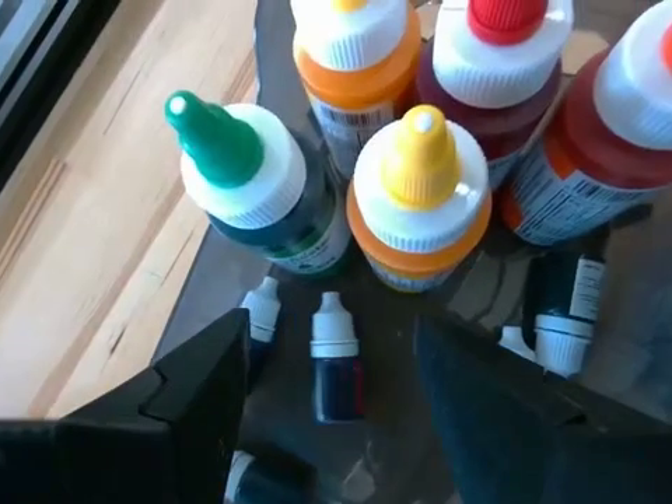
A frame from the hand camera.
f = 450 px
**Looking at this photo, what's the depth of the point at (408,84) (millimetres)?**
123 mm

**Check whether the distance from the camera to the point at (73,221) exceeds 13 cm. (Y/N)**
Y

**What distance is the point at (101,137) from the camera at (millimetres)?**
225 mm

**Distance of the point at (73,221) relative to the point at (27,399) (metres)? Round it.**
0.09 m

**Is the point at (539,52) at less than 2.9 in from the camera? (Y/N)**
N

